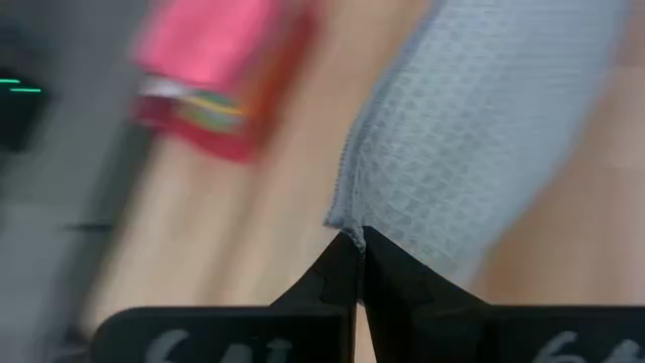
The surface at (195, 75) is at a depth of 14.5 inches.
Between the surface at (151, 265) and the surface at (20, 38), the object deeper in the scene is the surface at (20, 38).
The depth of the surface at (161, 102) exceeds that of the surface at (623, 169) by 5.2 inches.
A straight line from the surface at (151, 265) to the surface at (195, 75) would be 10.2 inches long.
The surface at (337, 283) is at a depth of 2.6 inches.
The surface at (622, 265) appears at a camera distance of 10.6 inches.
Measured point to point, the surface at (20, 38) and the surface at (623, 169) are 128.3 inches apart.
